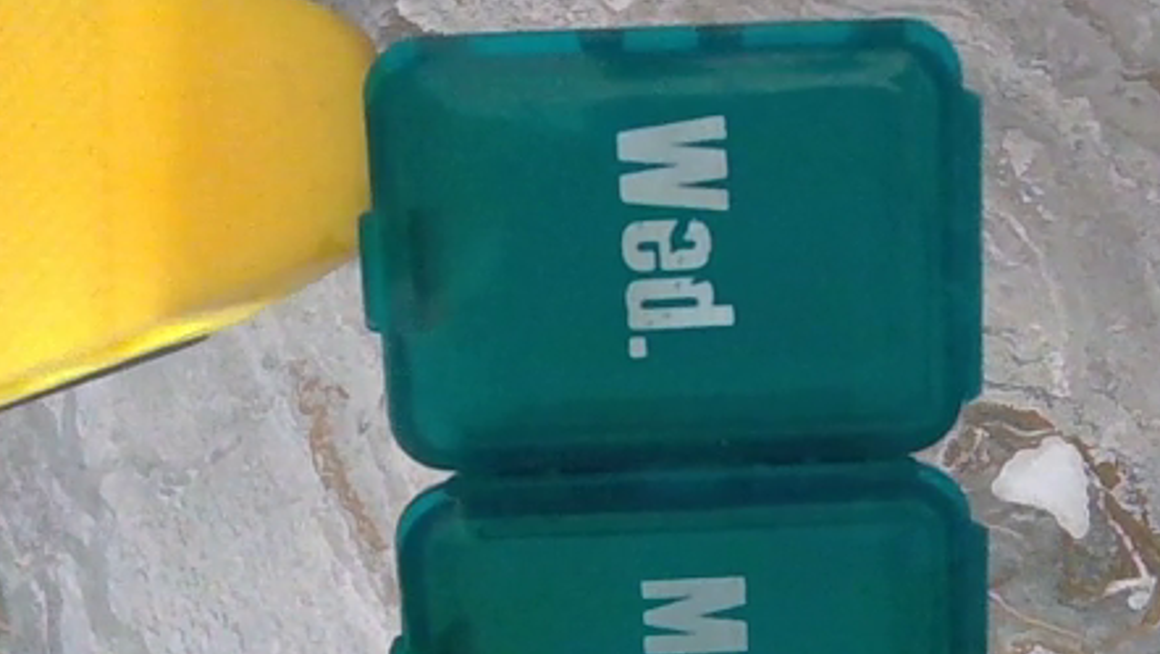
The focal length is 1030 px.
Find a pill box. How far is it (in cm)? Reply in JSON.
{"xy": [670, 242], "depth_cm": 6.6}
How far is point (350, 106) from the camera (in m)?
0.069
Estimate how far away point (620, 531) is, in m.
0.068
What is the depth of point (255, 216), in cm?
7.1
